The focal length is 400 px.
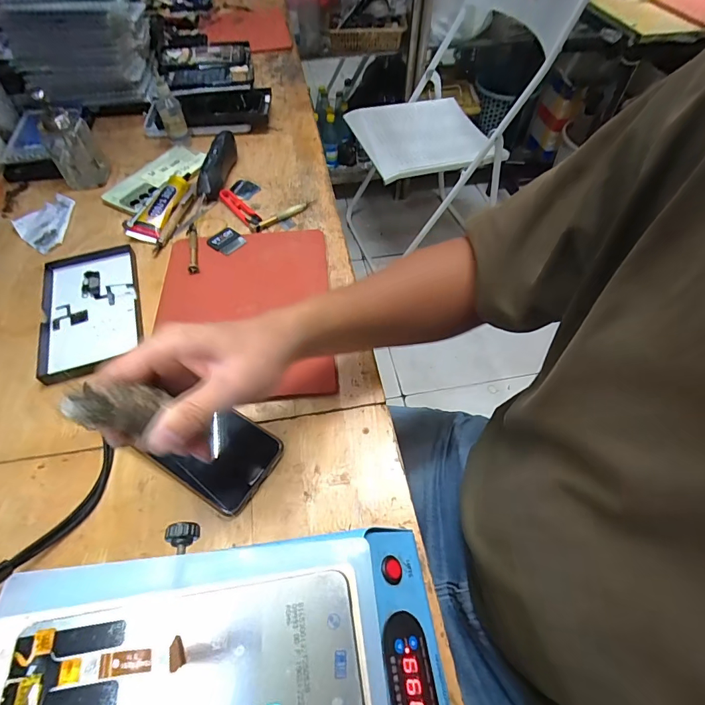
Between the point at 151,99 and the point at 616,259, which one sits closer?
the point at 616,259

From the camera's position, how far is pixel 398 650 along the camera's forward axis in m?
0.245

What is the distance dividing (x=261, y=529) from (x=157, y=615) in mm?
152

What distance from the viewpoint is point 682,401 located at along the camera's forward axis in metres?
0.205

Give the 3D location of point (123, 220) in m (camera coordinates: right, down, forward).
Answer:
(-0.310, -0.179, 0.545)

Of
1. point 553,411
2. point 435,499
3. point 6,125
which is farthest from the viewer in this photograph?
point 6,125

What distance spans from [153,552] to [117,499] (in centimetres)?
5.9

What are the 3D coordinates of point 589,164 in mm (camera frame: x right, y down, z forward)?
(162, -128, 275)

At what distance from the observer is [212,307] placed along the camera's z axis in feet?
1.561

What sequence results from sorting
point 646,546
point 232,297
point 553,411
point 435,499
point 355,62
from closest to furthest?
1. point 646,546
2. point 553,411
3. point 232,297
4. point 435,499
5. point 355,62

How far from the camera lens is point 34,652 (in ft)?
0.605

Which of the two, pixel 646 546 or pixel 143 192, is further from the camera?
pixel 143 192

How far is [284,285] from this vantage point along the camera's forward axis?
481 mm

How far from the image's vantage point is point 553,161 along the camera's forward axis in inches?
58.53

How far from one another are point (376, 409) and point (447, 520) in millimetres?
212

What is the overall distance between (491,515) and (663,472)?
196 mm

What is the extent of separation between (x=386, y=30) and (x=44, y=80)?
758mm

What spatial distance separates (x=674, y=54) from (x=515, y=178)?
507 millimetres

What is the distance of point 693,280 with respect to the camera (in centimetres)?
20.5

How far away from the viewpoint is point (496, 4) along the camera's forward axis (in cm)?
84.9

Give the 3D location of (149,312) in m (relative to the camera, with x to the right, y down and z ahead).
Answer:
(-0.234, -0.046, 0.466)

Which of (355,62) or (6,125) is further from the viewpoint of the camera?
(355,62)

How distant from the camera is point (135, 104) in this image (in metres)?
0.672
